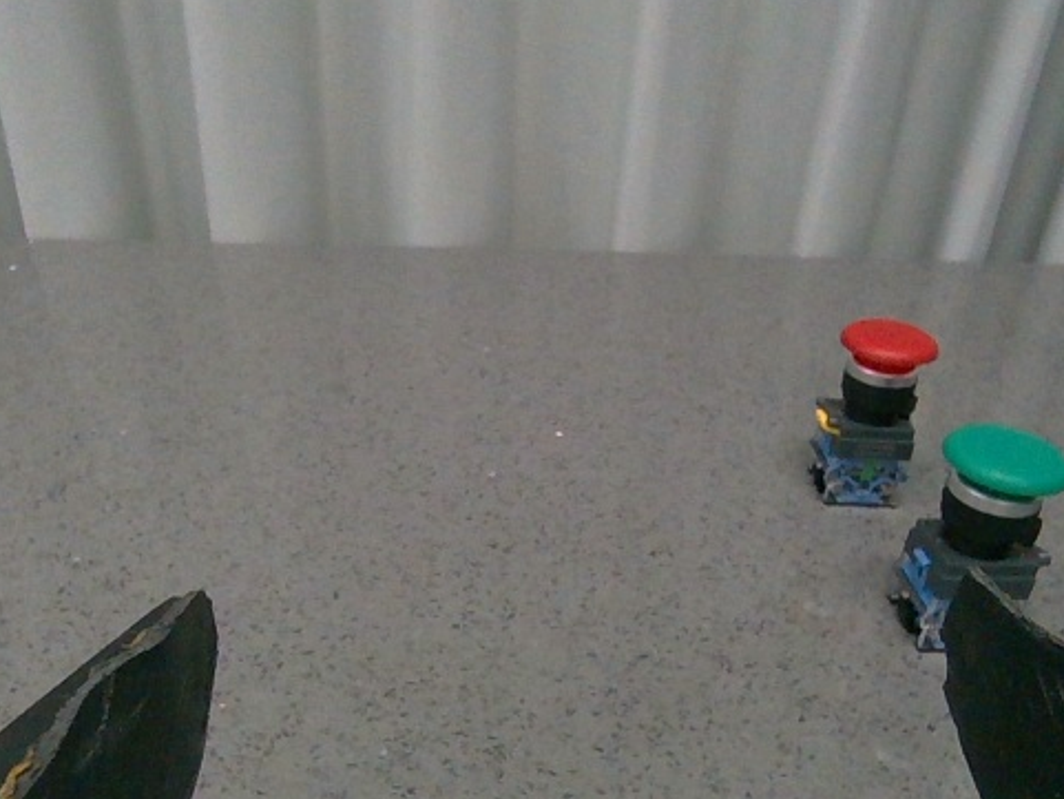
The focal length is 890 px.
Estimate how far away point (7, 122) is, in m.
0.659
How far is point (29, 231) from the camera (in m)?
0.698
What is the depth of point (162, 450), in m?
0.422
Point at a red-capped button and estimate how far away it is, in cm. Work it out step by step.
Position in the image: (885, 346)
Endpoints: (848, 347), (936, 347)
Span in pixels = 936 - 848 = 88 px
True span ≈ 3.6 cm
Depth = focal length · true span / span in pixels = 890 · 3.6 / 88 = 36.4 cm
